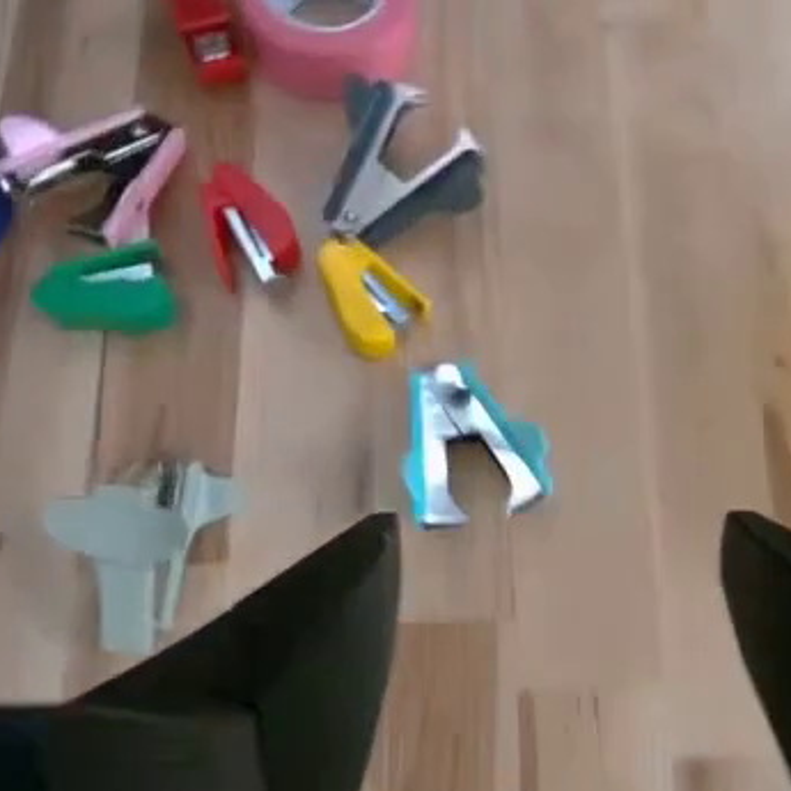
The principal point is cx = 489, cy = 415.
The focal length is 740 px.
**Question:** Tell me where the pink tape roll is, measured from the fingertips: x, y, z in cm, camera axes x right, y up, z backward.
**Answer:** -7.8, 14.3, -14.5

